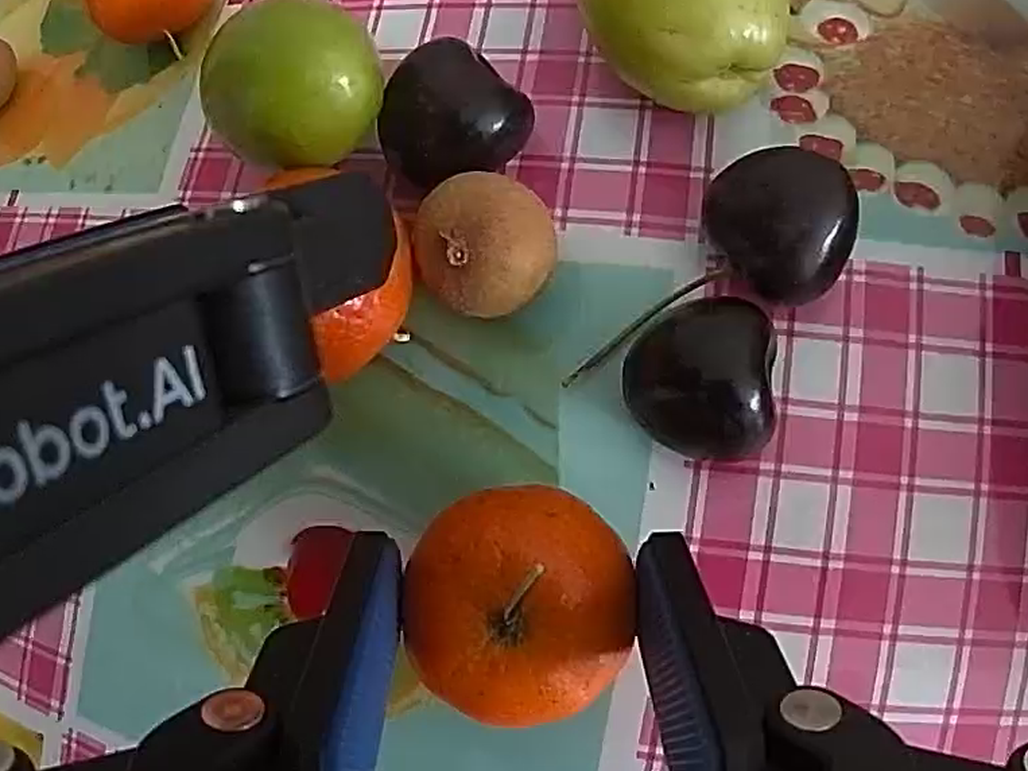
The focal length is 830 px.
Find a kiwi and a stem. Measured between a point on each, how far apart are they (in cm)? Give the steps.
Kiwi: at (487, 241), depth ≈ 13.7 cm
Stem: at (615, 338), depth ≈ 14.8 cm
Gap across the image ≈ 2.8 cm
Depth gap = 14.8 - 13.7 = 1.1 cm
Total distance = sqrt(gap across the image^2 + depth gap^2) = sqrt(2.8^2 + 1.1^2) = 3.0 cm
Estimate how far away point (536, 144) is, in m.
0.165
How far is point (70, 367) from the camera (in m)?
0.040
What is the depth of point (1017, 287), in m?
0.135
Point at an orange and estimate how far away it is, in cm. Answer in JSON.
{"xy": [516, 588], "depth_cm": 11.0}
